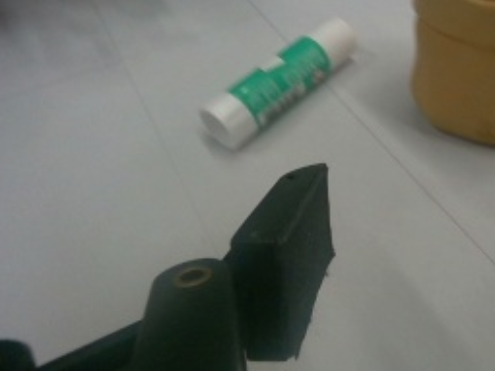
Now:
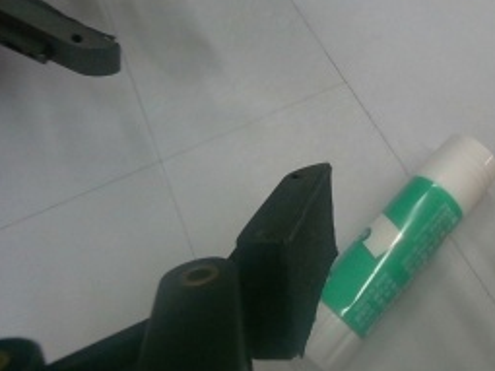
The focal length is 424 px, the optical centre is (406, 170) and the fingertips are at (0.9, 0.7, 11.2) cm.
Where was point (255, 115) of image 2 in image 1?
[195, 34]
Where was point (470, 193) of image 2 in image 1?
[337, 52]
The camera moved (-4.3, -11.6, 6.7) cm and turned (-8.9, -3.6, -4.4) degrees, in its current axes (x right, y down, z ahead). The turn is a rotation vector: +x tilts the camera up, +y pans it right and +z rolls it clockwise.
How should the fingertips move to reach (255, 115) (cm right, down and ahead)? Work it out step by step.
Match in image 1: (195, 34)
Lens distortion: small
With the camera's turn undone = (195, 34) rotated by (8.9, 3.6, 4.4) degrees = (228, -54)
Disparity in y = -54 - 115 = -169 px
Pixels from centre = -54 - 170 = -224 px
Depth = (focal length * move down - pixels from centre * move ahead) / disparity = (424 * (-11.6) - (-224) * 6.7) / (-169) = (-4918.4 - (-1500.8)) / (-169) = -3417.6 / (-169) = 20.2 cm
Right of the camera = (x - centre x) * depth / focal length = (255 - 406) * 20.2 / 424 = -7.2 cm
Down from the camera = (y - centre y) * depth / focal length = (115 - 170) * 20.2 / 424 = -2.6 cm
Offset = (right, down, depth) - fingertips = (-7.2, -2.6, 20.2) - (0.9, 0.7, 11.2) = (-8.1, -3.3, 9.0) cm
Between the fingers? no
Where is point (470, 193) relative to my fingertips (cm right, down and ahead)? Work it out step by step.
Match in image 1: (337, 52)
Lens distortion: small
With the camera's turn undone = (337, 52) rotated by (8.9, 3.6, 4.4) degrees = (373, -26)
Disparity in y = -26 - 193 = -219 px
Pixels from centre = -26 - 170 = -196 px
Depth = (focal length * move down - pixels from centre * move ahead) / disparity = (424 * (-11.6) - (-196) * 6.7) / (-219) = (-4918.4 - (-1313.2)) / (-219) = -3605.2 / (-219) = 16.5 cm
Right of the camera = (x - centre x) * depth / focal length = (470 - 406) * 16.5 / 424 = 2.5 cm
Down from the camera = (y - centre y) * depth / focal length = (193 - 170) * 16.5 / 424 = 0.9 cm
Offset = (right, down, depth) - fingertips = (2.5, 0.9, 16.5) - (0.9, 0.7, 11.2) = (1.6, 0.2, 5.3) cm
Between the fingers? no
